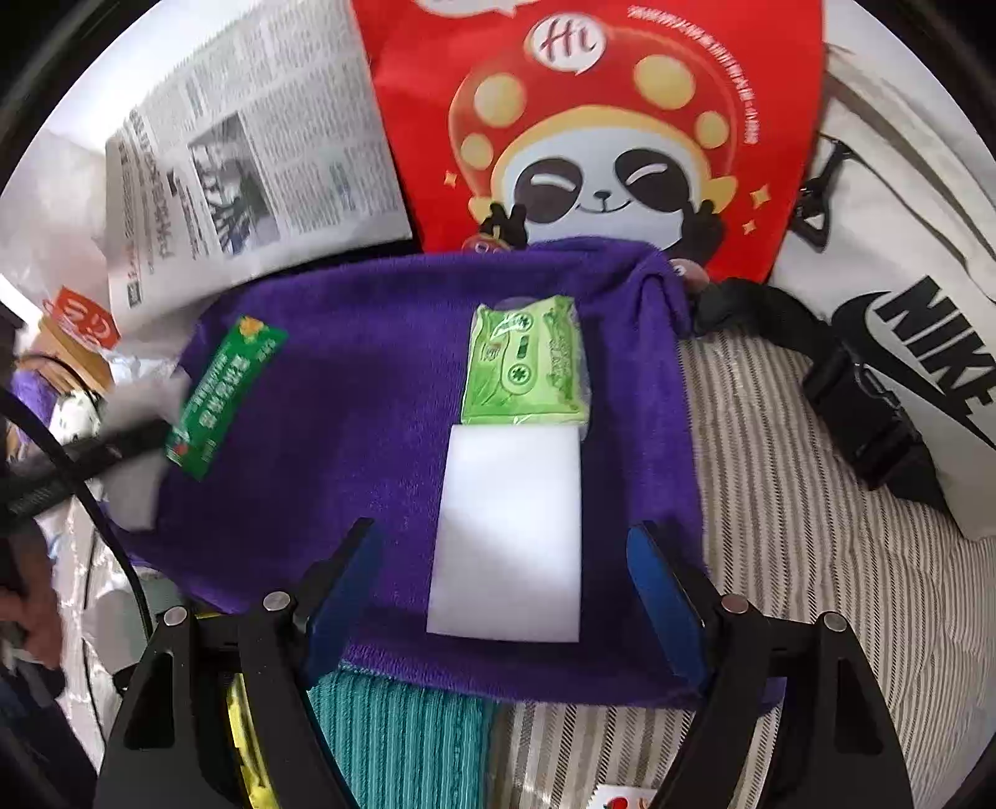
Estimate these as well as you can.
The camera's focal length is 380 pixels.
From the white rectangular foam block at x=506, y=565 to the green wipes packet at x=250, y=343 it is 244 millimetres.
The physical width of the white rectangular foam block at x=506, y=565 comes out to 48 millimetres.
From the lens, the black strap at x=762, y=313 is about 189 millimetres away.
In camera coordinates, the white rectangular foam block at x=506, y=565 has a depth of 117 millimetres.
